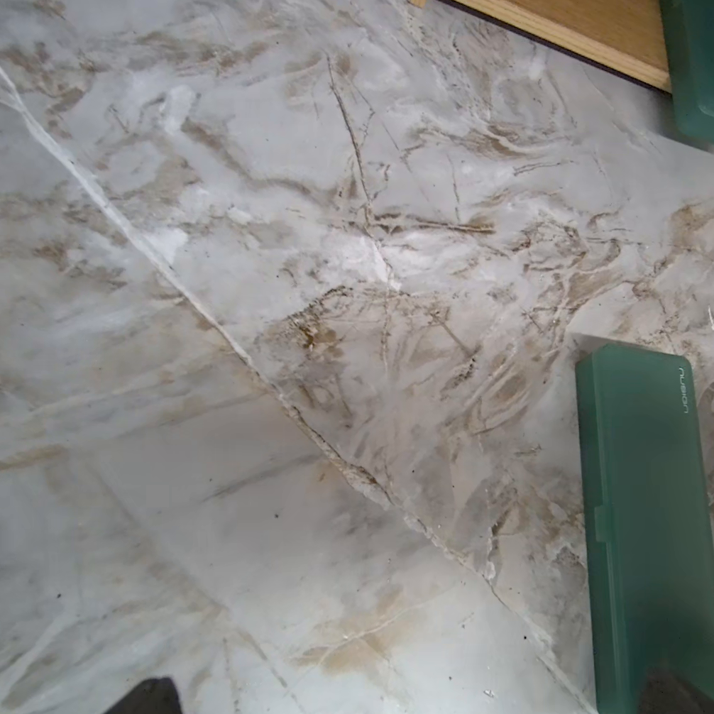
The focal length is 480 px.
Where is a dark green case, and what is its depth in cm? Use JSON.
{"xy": [648, 524], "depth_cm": 25.6}
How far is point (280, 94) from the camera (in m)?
0.266
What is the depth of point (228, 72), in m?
0.258
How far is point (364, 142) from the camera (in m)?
0.278
